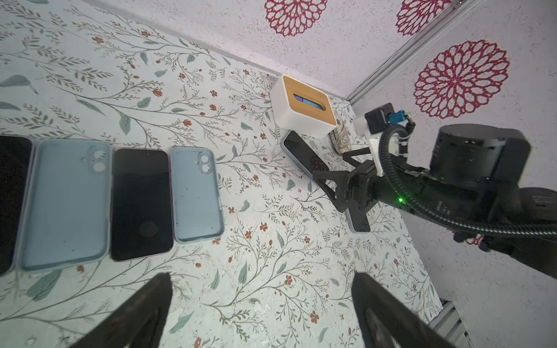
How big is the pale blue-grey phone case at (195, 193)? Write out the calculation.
Real size ~ 14.9 cm
Opposite edges: (190, 147), (200, 239)
Apparent size = sqrt((200 - 190)**2 + (239 - 147)**2) = 93 px
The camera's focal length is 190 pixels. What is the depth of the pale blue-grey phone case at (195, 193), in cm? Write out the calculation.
Depth = focal length * real size / apparent size = 190 * 14.9 / 93 = 30.4 cm
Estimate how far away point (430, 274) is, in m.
0.63
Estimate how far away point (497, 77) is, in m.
0.53
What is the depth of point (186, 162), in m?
0.33
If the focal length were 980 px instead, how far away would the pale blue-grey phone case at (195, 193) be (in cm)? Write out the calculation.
Depth = focal length * real size / apparent size = 980 * 14.9 / 93 = 157.0 cm
